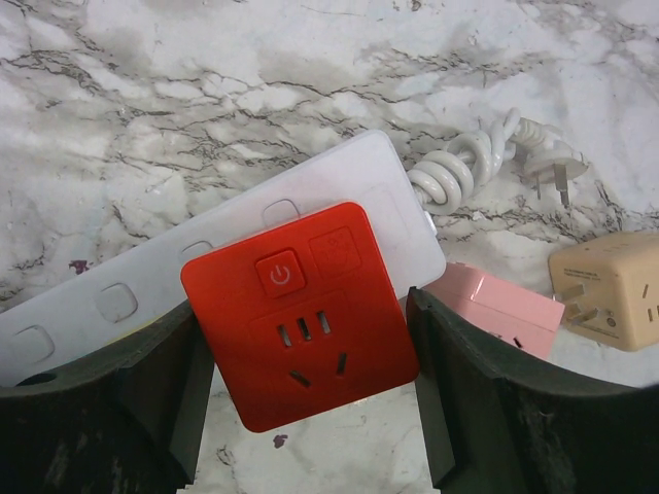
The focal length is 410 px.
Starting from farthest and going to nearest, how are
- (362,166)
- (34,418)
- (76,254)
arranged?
1. (76,254)
2. (362,166)
3. (34,418)

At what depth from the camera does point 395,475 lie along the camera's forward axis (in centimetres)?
26.3

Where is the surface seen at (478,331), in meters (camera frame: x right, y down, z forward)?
(0.036, 0.020, 0.100)

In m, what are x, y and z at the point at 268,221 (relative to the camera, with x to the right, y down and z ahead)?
(-0.029, -0.013, 0.182)

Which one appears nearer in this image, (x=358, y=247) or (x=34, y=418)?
(x=34, y=418)

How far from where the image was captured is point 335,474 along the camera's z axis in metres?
0.255

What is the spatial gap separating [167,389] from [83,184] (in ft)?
0.533

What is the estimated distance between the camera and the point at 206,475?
23.8cm

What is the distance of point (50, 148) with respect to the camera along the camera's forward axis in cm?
20.9

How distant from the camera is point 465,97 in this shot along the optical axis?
25.2 cm

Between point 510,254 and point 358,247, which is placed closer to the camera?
point 358,247

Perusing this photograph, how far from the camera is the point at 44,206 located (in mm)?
211

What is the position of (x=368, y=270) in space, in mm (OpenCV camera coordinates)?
(11, 6, 121)

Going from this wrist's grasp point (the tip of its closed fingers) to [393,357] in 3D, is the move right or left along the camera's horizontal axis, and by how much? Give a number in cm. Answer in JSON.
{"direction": "right", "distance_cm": 2.5}

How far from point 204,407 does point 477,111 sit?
9.03 inches

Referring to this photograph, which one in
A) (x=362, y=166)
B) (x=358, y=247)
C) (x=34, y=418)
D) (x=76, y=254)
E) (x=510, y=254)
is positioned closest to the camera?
(x=34, y=418)

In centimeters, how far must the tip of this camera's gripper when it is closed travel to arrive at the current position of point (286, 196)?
5.6

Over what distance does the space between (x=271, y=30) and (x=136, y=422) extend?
21.4 cm

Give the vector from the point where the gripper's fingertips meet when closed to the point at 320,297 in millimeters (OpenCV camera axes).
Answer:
(2, -5, -28)

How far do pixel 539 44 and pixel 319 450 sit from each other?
29.5 cm

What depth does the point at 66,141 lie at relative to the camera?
21.0cm

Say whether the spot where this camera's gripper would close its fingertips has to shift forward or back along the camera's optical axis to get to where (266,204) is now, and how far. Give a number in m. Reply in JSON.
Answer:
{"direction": "forward", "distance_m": 0.032}

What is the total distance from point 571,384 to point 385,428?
0.712ft

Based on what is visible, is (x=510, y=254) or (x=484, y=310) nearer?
(x=484, y=310)

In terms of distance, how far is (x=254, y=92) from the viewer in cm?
22.7

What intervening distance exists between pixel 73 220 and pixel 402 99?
0.198m

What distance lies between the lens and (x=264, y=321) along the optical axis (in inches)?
4.76
